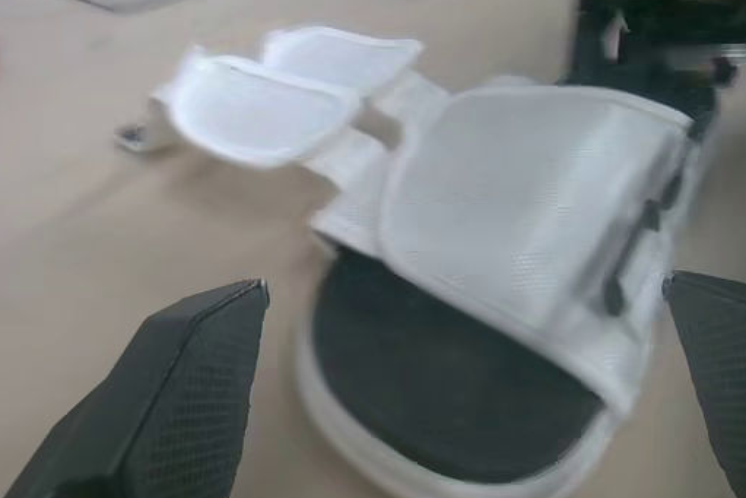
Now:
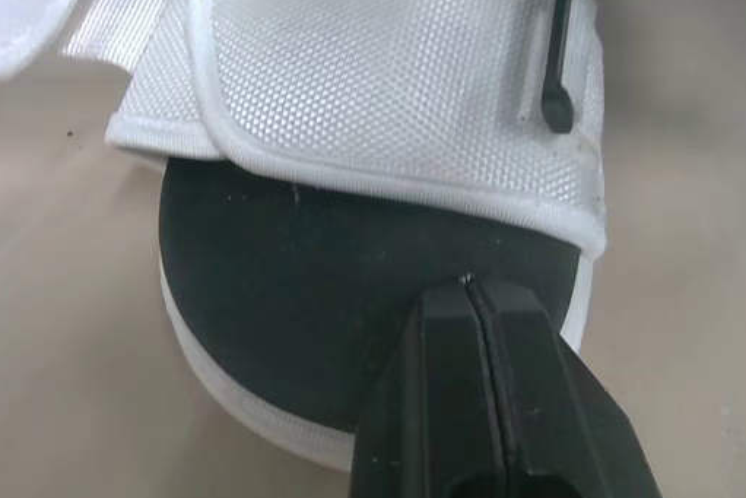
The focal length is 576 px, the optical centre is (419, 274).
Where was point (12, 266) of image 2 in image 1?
[160, 282]
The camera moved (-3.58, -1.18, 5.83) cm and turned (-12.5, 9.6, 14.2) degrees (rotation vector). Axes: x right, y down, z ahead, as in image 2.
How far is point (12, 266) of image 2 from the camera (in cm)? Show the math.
Same point in image 1: (160, 282)
Lens distortion: small
Corrected for the turn = (160, 282) rotated by (12.5, -9.6, -14.2) degrees = (26, 234)
Parallax in y = 234 − 266 = -32 px
Pixels from centre = 234 − 274 = -40 px
Depth = (focal length × move down − pixels from centre × move ahead) ÷ parallax = (576 × (-1.18) − (-40) × 5.83) ÷ (-32) = (-679.68 − (-233.2)) ÷ (-32) = -446.48 ÷ (-32) = 14.0 cm
